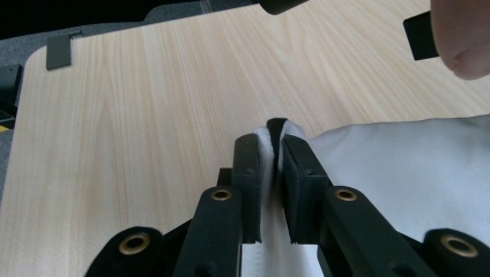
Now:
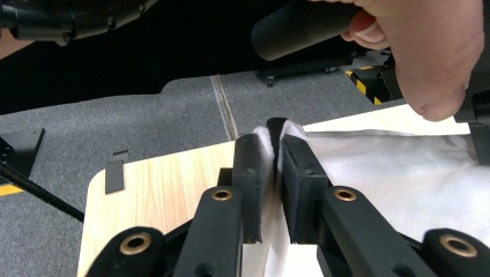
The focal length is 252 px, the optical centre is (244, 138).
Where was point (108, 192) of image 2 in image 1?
[50, 68]
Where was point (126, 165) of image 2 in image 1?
[75, 41]
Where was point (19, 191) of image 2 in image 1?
[4, 129]
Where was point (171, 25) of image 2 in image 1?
out of view
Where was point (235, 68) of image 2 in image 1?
out of view
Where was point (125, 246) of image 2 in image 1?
on the gripper
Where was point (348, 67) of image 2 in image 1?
out of view
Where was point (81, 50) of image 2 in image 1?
out of view
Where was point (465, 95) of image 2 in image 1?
out of view
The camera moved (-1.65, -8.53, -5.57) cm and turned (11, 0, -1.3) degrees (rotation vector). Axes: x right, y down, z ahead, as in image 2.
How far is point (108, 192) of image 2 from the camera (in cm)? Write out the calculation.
Match in image 1: (50, 68)
Lens distortion: small
With the camera's turn undone = (50, 68) rotated by (-11, 0, 1.3) degrees = (58, 114)
Disparity in y = 114 - 192 = -78 px
Pixels from centre = 114 - 138 = -24 px
Depth = (focal length × move down - pixels from centre × move ahead) / disparity = (252 × (-8.53) - (-24) × (-5.57)) / (-78) = (-2149.56 - 133.68) / (-78) = -2283.24 / (-78) = 29.3 cm
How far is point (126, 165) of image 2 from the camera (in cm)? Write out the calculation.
Match in image 1: (75, 41)
Lens distortion: small
With the camera's turn undone = (75, 41) rotated by (-11, 0, 1.3) degrees = (86, 90)
Disparity in y = 90 - 165 = -75 px
Pixels from centre = 90 - 138 = -48 px
Depth = (focal length × move down - pixels from centre × move ahead) / disparity = (252 × (-8.53) - (-48) × (-5.57)) / (-75) = (-2149.56 - 267.36) / (-75) = -2416.92 / (-75) = 32.2 cm
